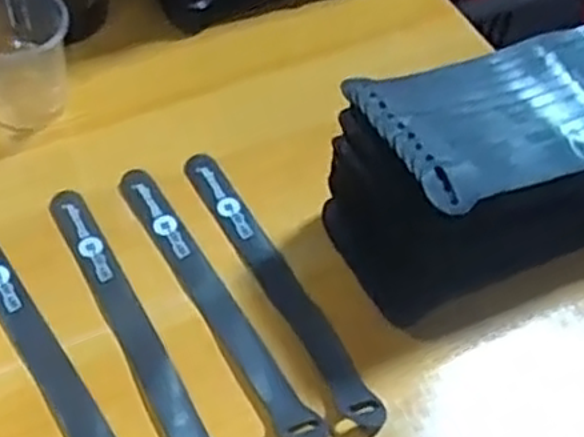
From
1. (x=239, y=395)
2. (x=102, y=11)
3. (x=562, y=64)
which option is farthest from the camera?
(x=102, y=11)

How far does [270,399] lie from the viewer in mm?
427

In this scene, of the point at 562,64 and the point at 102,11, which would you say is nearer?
the point at 562,64

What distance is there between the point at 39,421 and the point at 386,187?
0.206 metres

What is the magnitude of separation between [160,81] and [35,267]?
18.1 centimetres

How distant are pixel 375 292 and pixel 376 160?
8.6cm

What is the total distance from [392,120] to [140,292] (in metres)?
0.166

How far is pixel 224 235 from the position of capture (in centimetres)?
49.7

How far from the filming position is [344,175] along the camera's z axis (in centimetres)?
45.9

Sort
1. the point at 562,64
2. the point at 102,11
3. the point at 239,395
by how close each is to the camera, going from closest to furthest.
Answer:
1. the point at 239,395
2. the point at 562,64
3. the point at 102,11

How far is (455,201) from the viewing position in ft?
1.270

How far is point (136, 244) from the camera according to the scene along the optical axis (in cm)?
48.7

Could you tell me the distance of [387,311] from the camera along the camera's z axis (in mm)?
459

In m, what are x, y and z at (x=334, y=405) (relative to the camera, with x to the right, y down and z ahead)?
(0.021, 0.094, 0.422)

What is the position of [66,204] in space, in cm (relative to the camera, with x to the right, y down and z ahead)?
(-13.3, -0.8, 50.4)

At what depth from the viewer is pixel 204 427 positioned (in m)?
0.418

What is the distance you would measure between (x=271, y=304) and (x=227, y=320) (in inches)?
1.01

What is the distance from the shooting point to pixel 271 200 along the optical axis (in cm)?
52.3

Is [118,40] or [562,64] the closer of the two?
[562,64]

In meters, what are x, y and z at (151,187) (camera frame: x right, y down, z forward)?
(-0.084, -0.018, 0.515)

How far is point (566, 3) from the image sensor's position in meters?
1.171

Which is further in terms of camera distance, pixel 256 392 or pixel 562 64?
pixel 562 64

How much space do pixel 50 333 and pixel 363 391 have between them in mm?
168
